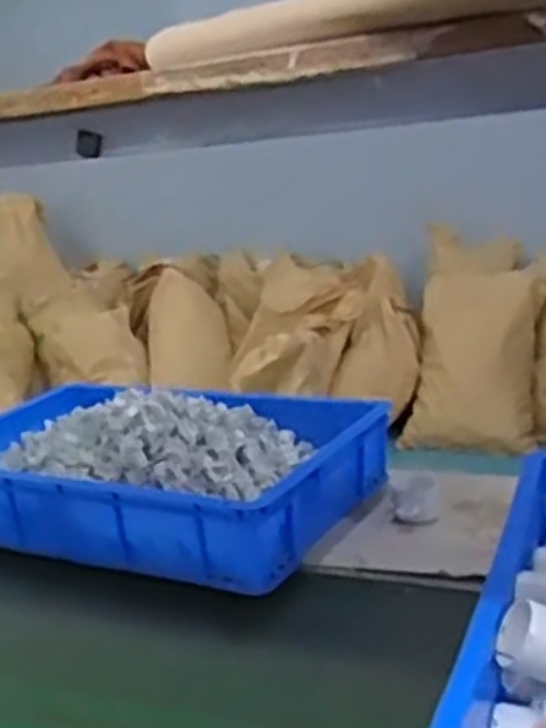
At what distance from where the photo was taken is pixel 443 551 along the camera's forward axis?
3.942ft

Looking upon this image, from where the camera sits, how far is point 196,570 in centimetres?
116.3

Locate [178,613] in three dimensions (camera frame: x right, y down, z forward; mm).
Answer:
(-116, 307, 1152)

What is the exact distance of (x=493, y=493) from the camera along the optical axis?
134.1cm

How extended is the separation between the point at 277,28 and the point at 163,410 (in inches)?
33.37

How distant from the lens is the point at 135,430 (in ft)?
4.403

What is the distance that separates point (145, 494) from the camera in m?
1.148

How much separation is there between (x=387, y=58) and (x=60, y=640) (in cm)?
80.2

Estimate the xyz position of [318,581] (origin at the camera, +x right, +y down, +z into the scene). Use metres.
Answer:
(0.056, 0.270, 1.180)

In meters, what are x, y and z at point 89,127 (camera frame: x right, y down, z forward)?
(-0.123, -0.155, 0.653)

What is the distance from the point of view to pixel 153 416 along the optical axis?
4.436 ft

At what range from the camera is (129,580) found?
1.221m

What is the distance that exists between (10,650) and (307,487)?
1.365 ft

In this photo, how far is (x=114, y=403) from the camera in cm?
142.1

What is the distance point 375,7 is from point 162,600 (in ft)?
2.689

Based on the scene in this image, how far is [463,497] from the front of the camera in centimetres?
137.5
